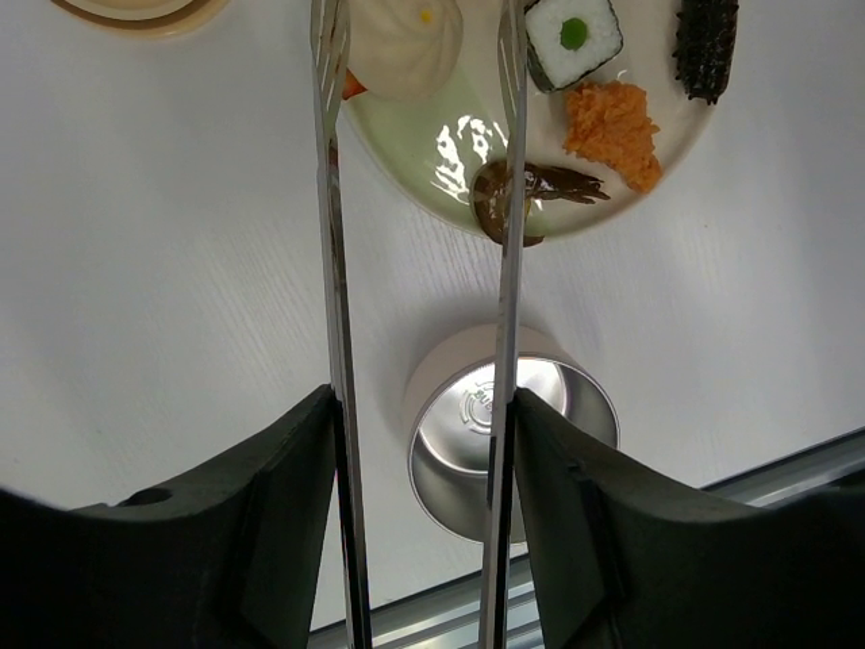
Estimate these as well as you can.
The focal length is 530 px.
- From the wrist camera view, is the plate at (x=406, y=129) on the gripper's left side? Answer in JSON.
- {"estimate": true}
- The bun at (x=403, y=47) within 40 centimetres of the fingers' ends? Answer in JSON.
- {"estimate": true}
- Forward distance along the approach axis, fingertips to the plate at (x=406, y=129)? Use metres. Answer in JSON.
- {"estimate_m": 0.18}
